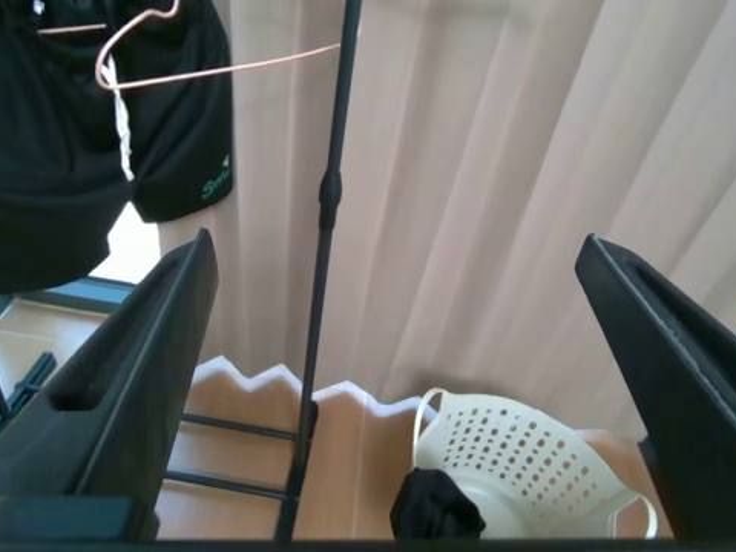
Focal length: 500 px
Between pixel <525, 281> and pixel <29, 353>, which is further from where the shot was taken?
Farther: pixel <29, 353>
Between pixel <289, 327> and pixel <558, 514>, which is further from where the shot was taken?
Farther: pixel <289, 327>
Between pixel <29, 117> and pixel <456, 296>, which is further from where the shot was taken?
Farther: pixel <456, 296>
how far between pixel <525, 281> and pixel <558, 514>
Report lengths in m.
The distance is about 0.54 meters.
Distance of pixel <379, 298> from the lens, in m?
Roughly 1.27 meters from the viewpoint.
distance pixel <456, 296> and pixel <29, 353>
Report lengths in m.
Approximately 1.23 meters.
